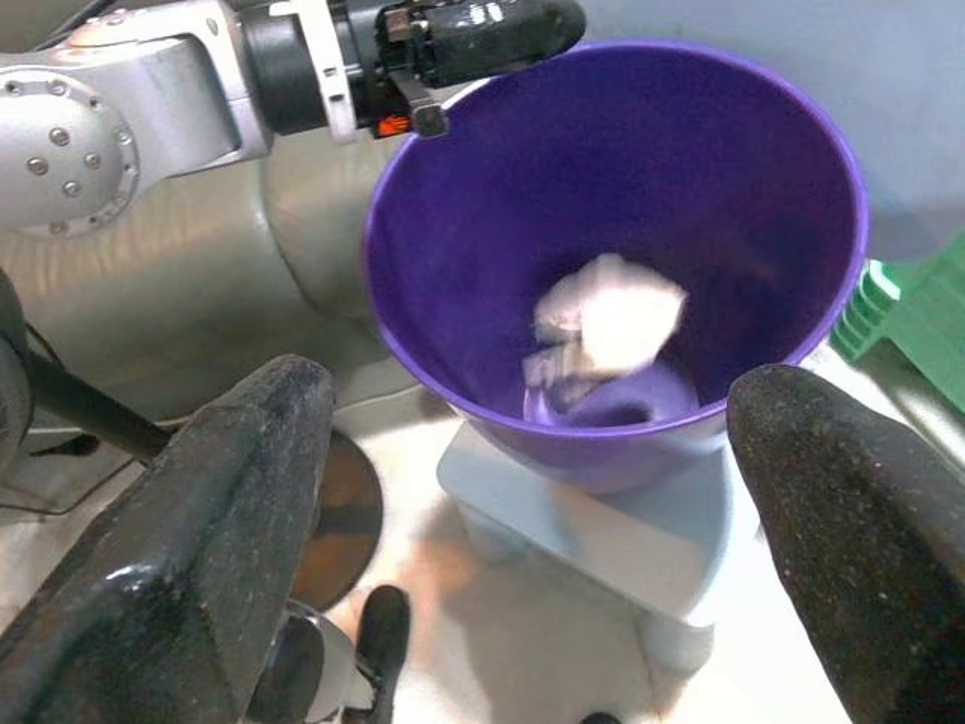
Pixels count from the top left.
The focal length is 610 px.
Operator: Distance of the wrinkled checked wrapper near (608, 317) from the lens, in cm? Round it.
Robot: 53 centimetres
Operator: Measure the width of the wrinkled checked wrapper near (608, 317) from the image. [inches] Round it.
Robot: 5 inches
